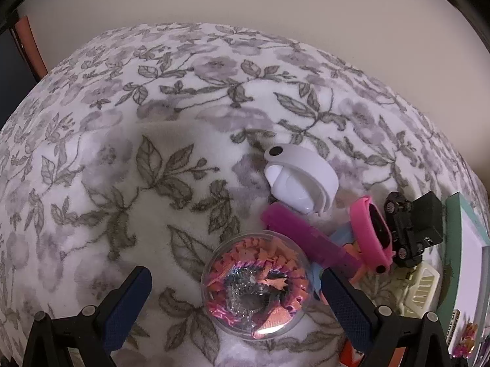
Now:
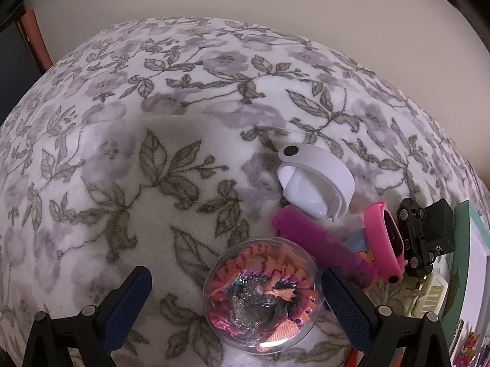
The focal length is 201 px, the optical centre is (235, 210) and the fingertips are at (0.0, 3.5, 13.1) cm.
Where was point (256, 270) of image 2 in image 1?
[249, 261]
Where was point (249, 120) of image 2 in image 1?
[239, 124]
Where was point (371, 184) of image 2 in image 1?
[357, 180]
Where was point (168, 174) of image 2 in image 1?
[164, 177]
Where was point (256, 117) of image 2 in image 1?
[245, 120]
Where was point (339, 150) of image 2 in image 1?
[325, 149]
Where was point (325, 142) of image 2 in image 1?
[311, 142]
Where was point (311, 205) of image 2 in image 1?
[298, 201]
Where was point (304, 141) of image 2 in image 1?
[290, 142]
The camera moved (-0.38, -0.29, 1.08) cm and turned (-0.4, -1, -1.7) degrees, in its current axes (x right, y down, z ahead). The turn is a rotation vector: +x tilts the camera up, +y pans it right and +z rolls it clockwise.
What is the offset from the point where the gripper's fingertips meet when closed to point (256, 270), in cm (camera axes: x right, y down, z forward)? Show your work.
Same point in image 1: (249, 261)
Lens distortion: small
Without the rotation = (249, 261) rotated by (0.4, 1, 1.7) degrees = (251, 260)
Parallax in y = 260 - 270 = -10 px
Pixels from centre = 260 - 210 = 50 px
Depth = (focal length * move down - pixels from centre * move ahead) / parallax = (201 * (-0.29) - 50 * 1.08) / (-10) = (-58.29 - 54) / (-10) = -112.29 / (-10) = 11.2 cm
Right of the camera = (x - centre x) * depth / focal length = (256 - 235) * 11.2 / 201 = 1.2 cm
Down from the camera = (y - centre y) * depth / focal length = (270 - 210) * 11.2 / 201 = 3.3 cm
From the fingertips = (right, down, depth) - fingertips = (1.2, 3.3, 11.2) - (0.0, 3.5, 13.1) = (1.2, -0.2, -1.9) cm
If I closed now, would that point be between the fingertips? yes
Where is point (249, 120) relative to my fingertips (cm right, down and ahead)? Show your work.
Same point in image 1: (239, 124)
Lens distortion: small
Without the rotation = (239, 124) rotated by (0.4, 1, 1.7) degrees = (245, 122)
Parallax in x = 245 - 249 = -4 px, too small to triangulate
Estimated depth ≈ 16.1 cm
Right of the camera ≈ 1.3 cm
Down from the camera ≈ -7.7 cm
From the fingertips = (right, down, depth) - fingertips = (1.3, -7.7, 16.1) - (0.0, 3.5, 13.1) = (1.3, -11.2, 3.0) cm
If I closed now, would that point be between the fingertips? no
